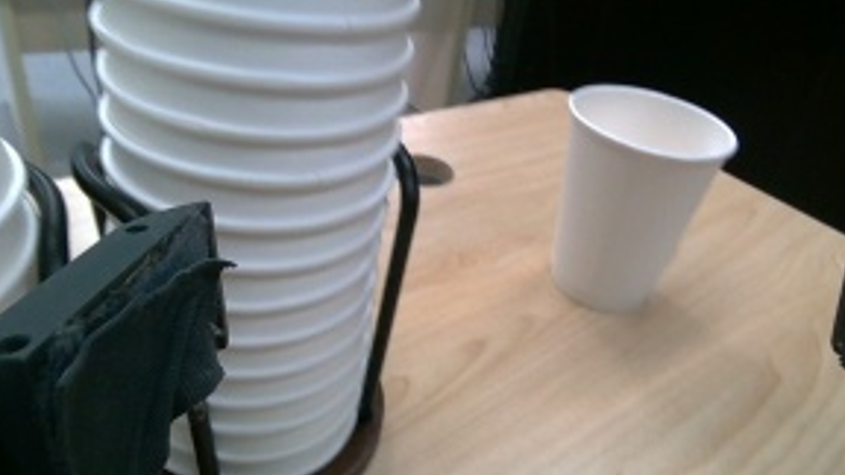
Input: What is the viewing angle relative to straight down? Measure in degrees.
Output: 56°.
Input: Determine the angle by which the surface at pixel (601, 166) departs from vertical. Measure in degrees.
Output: 9°.
